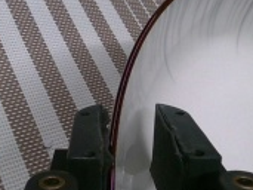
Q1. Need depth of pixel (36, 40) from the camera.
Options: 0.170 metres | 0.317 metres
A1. 0.170 metres

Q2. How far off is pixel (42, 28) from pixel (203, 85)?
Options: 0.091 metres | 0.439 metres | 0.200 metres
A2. 0.091 metres

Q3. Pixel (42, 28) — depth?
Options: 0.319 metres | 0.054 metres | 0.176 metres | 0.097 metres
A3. 0.176 metres

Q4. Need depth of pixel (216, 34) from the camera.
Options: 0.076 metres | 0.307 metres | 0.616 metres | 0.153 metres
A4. 0.153 metres

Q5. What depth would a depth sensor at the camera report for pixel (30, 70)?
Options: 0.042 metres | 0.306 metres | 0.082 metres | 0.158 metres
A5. 0.158 metres

